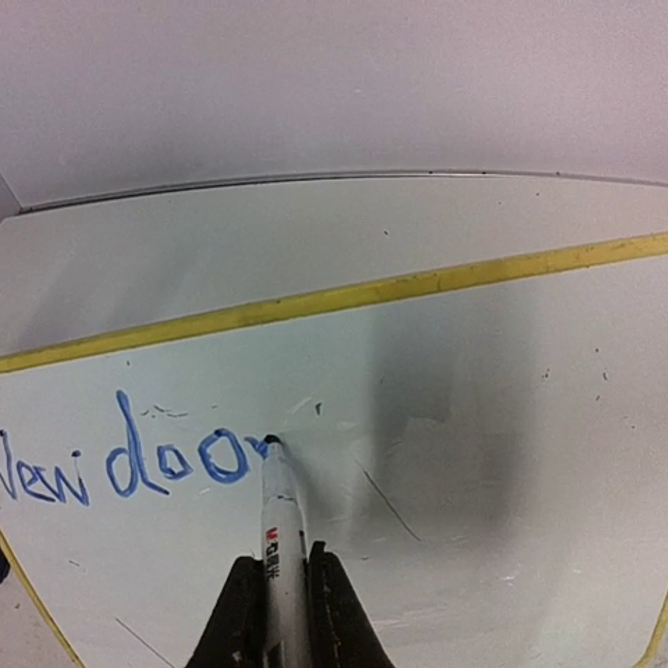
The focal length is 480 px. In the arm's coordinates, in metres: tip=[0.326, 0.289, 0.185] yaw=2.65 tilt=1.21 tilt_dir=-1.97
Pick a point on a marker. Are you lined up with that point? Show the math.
Marker: pixel (280, 508)
Going straight down, the gripper lands at: (369, 648)
Gap right in the picture ≈ -0.004 m
Gap up in the picture ≈ 0.018 m
Picture right, in the arm's axes = (cos(yaw), sin(yaw)) = (cos(2.65), sin(2.65)) = (-0.882, 0.472)
Picture up, in the arm's axes = (-sin(yaw), cos(yaw)) = (-0.472, -0.882)
Move = gap right * picture right + gap up * picture up = -0.004 * (-0.882, 0.472) + 0.018 * (-0.472, -0.882) = (-0.005, -0.018) m
New position = tip + move = (0.326, 0.289) + (-0.005, -0.018) = (0.321, 0.271) m
Distance to move = sqrt((-0.005)^2 + (-0.018)^2) = 0.019 m
Lined up (within 0.02 m)? 0.019 < 0.02, so yes
